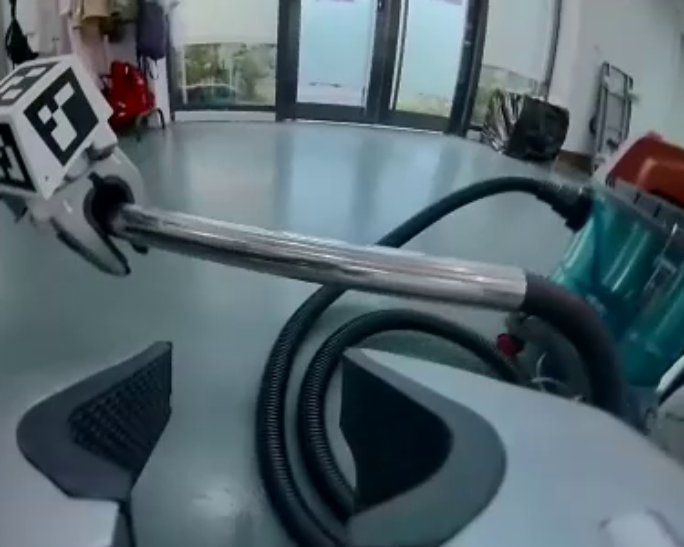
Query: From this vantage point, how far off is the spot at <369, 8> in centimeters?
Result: 164 centimeters
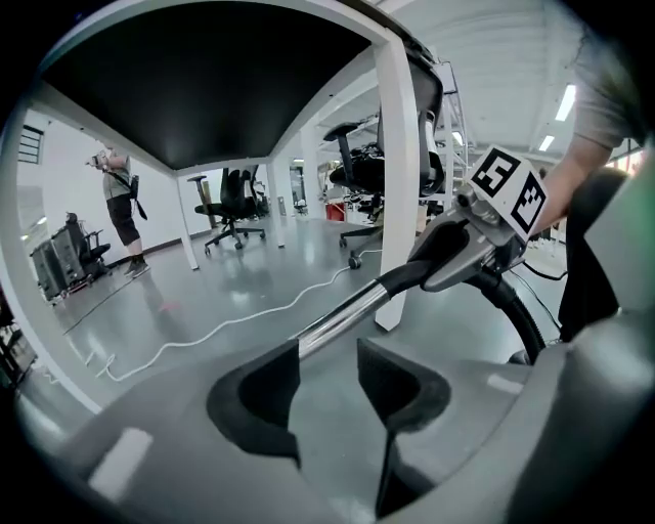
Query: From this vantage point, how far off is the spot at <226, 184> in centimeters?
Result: 114 centimeters
